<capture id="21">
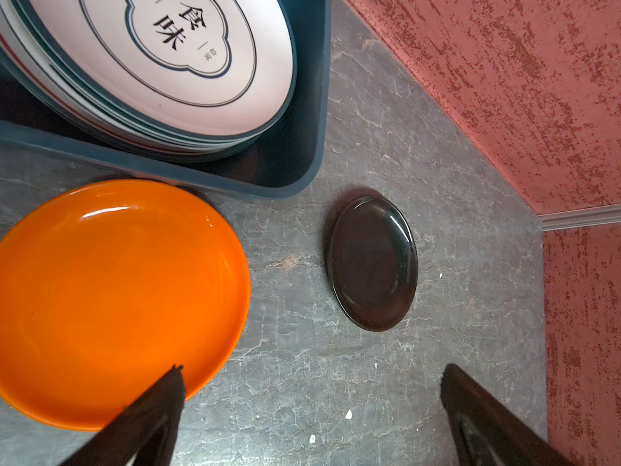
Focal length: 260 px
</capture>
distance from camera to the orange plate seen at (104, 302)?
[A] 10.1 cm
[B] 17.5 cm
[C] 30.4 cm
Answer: B
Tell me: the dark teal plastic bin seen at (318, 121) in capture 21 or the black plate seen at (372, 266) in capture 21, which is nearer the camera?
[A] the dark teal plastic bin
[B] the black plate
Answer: A
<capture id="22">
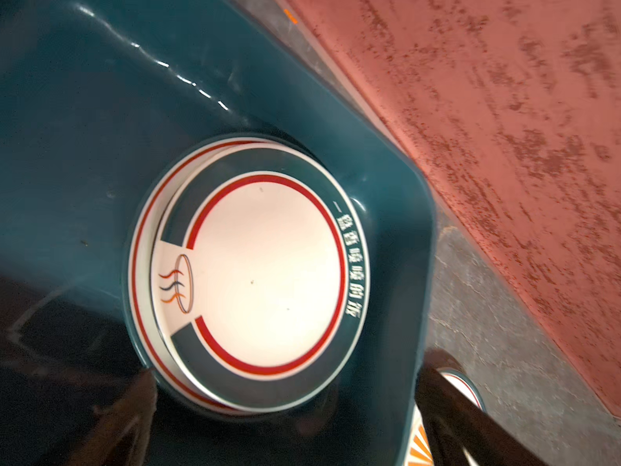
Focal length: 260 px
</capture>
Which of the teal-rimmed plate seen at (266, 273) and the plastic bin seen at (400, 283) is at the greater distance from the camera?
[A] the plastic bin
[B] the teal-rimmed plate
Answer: A
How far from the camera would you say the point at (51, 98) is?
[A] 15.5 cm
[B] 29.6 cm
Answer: A
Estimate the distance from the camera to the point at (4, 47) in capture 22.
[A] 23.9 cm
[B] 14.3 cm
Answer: B
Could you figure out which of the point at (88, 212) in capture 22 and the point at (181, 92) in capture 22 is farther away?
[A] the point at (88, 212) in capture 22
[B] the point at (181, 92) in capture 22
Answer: B
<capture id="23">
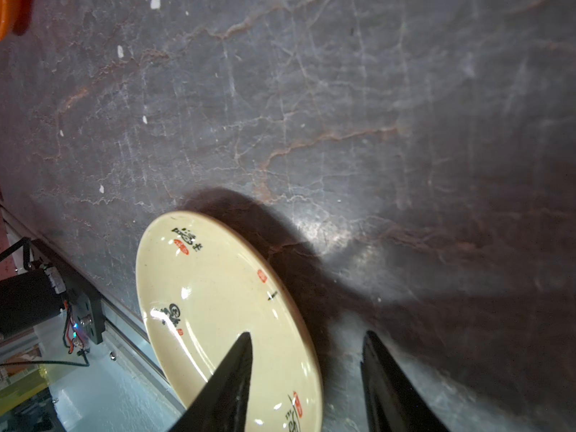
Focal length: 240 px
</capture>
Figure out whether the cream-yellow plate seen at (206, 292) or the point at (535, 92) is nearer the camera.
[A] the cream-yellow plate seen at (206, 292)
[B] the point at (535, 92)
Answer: B
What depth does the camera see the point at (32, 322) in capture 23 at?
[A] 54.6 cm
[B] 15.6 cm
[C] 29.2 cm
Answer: C
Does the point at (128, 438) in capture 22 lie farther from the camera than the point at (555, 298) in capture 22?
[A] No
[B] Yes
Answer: A
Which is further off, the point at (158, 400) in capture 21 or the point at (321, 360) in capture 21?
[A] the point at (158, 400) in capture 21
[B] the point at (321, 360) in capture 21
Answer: B
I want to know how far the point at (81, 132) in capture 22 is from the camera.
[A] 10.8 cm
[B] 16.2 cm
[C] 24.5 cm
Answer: B
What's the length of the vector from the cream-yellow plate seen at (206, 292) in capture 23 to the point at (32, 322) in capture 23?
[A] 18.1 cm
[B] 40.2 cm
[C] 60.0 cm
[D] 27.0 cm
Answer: D
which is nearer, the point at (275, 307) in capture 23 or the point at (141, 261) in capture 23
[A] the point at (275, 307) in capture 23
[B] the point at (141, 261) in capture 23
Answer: A
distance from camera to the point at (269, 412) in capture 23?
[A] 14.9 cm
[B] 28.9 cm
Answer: A
